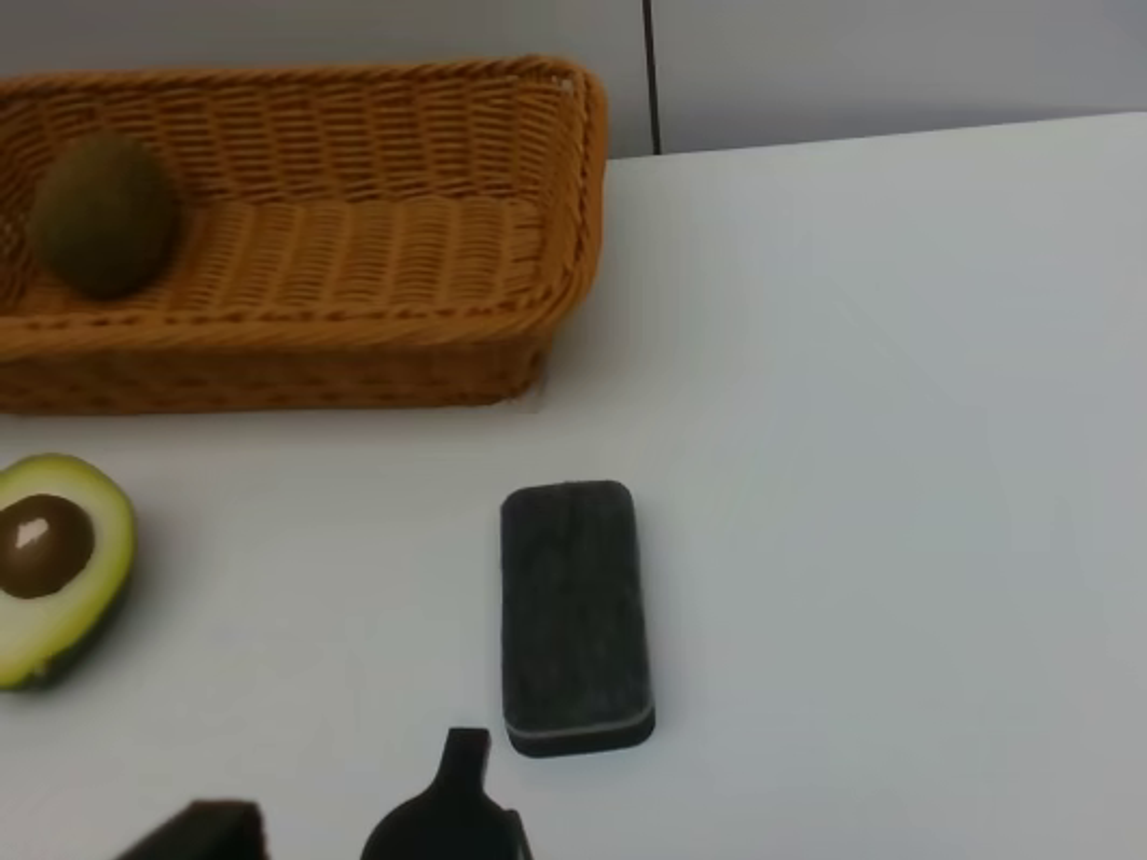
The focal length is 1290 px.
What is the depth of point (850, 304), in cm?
57.6
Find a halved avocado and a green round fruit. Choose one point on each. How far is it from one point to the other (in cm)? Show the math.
Halved avocado: at (65, 516), depth ~ 44.6 cm
Green round fruit: at (102, 220), depth ~ 57.1 cm
Offset in the image plane ~ 13.7 cm
Depth offset = 57.1 - 44.6 = 12.5 cm
Total distance = sqrt(offset in the image plane**2 + depth offset**2) = sqrt(13.7**2 + 12.5**2) = 18.5 cm
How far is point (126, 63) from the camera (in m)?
0.632
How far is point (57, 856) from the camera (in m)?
0.410
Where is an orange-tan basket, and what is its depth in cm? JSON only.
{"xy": [391, 246], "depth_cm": 61.4}
